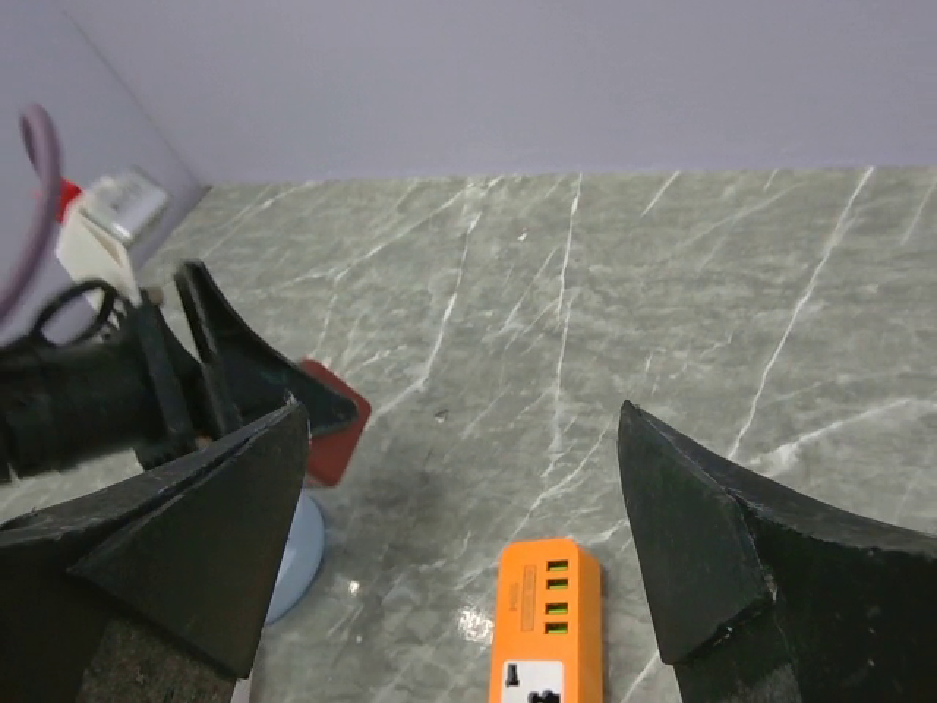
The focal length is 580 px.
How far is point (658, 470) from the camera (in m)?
0.113
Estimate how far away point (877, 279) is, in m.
0.396
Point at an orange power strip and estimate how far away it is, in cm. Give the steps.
Pixel: (548, 614)
Edge pixels: (495, 620), (600, 620)
Apparent span = 600 - 495 = 105 px
Actual span ≈ 5.6 cm
Depth = focal length · actual span / apparent span = 580 · 5.6 / 105 = 30.9 cm
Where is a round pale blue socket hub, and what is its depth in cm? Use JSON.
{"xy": [300, 560], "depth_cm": 37.6}
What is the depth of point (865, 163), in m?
0.461
